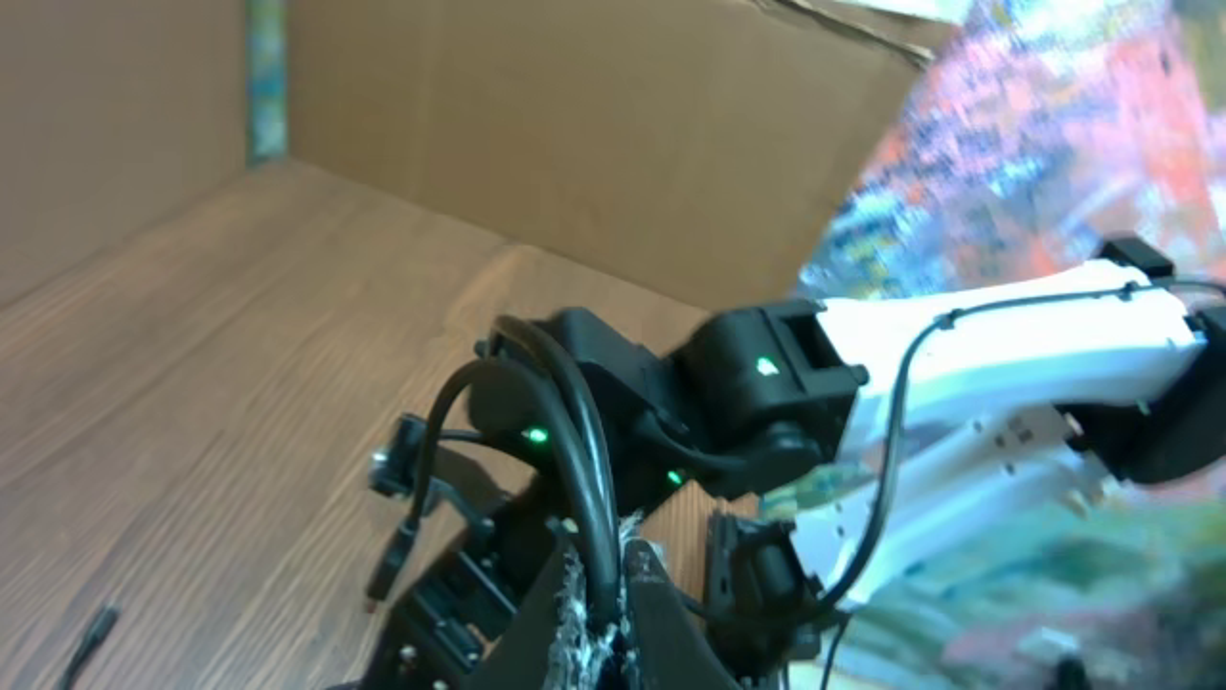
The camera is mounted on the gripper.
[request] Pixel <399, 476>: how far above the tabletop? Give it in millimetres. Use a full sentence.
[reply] Measured up from the tabletop, pixel <399, 476> is at 242 mm.
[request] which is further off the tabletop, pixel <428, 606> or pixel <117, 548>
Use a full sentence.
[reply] The one that's higher is pixel <428, 606>.
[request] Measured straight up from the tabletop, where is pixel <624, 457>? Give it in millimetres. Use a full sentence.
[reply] Measured up from the tabletop, pixel <624, 457> is at 305 mm.
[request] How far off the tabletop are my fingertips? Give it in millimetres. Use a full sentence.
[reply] To bring its tips level with the tabletop, the hand must descend 441 mm.
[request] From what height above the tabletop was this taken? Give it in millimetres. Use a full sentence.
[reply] The lens's height over the tabletop is 524 mm.
